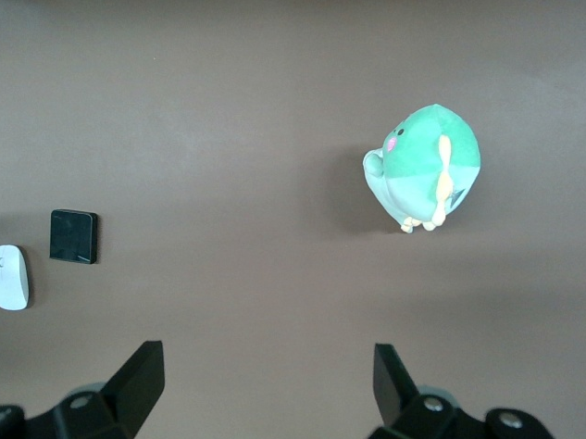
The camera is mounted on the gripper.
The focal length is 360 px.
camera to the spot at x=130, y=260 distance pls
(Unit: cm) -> 59.8 centimetres
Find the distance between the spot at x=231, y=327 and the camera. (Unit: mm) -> 593 millimetres
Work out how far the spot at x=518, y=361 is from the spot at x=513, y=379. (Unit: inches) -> 1.2 inches
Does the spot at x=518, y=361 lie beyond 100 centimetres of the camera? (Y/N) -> N
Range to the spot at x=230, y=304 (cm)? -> 58.9 centimetres
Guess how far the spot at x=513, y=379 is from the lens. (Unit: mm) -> 556 millimetres
